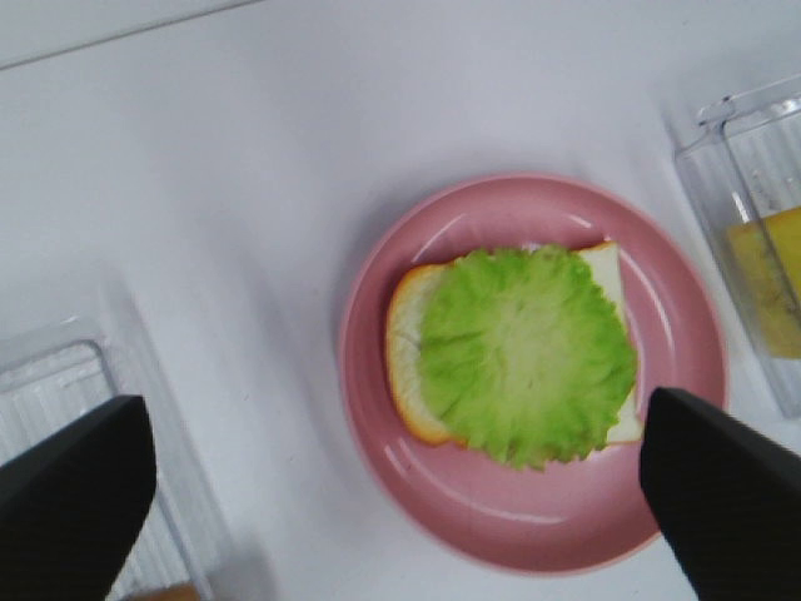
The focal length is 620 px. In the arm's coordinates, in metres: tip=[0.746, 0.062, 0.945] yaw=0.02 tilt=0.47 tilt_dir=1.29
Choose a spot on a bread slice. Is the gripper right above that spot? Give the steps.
Bread slice: at (418, 284)
Where the gripper would land: (334, 366)
Offset right in the image ≈ 0.043 m
Offset up in the image ≈ 0.041 m
Image right, in the arm's axes = (cos(yaw), sin(yaw)) = (cos(0.02), sin(0.02)) = (1.000, 0.020)
Image up, in the arm's axes = (-sin(yaw), cos(yaw)) = (-0.020, 1.000)
Move = offset right × image right + offset up × image up = 0.043 × (1.000, 0.020) + 0.041 × (-0.020, 1.000) = (0.042, 0.042) m
Goal = tip + move = (0.746, 0.062) + (0.042, 0.042) = (0.788, 0.104) m
Distance to move = √(0.042² + 0.042²) = 0.059 m
Lined up (within 0.02 m)? 0.059 ≥ 0.02, so no
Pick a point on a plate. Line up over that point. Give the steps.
Plate: at (580, 513)
Where the gripper would land: (334, 366)
Offset right in the image ≈ 0.133 m
Offset up in the image ≈ -0.078 m
Image right, in the arm's axes = (cos(yaw), sin(yaw)) = (cos(0.02), sin(0.02)) = (1.000, 0.020)
Image up, in the arm's axes = (-sin(yaw), cos(yaw)) = (-0.020, 1.000)
Move = offset right × image right + offset up × image up = 0.133 × (1.000, 0.020) + (-0.078) × (-0.020, 1.000) = (0.135, -0.075) m
Goal = tip + move = (0.746, 0.062) + (0.135, -0.075) = (0.881, -0.013) m
Distance to move = √(0.135² + (-0.075)²) = 0.154 m
Lined up to begin with (within 0.02 m)? 0.154 ≥ 0.02, so no
